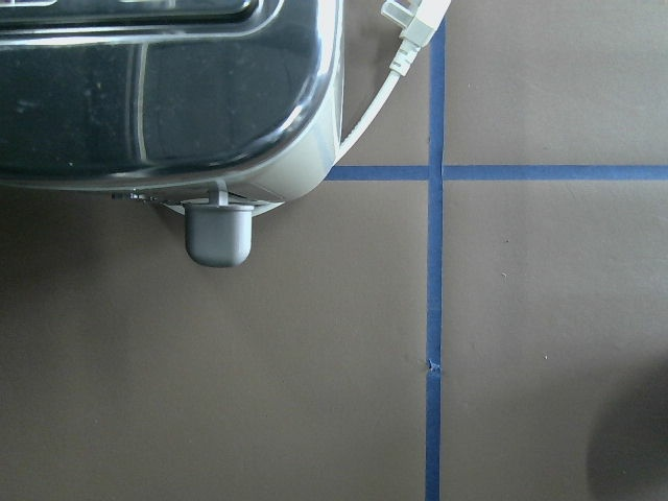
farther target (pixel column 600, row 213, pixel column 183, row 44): pixel column 600, row 213
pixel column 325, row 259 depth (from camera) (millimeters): 335
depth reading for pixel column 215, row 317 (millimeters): 339
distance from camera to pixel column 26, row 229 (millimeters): 338
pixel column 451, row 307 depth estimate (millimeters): 335
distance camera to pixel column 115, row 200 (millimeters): 336
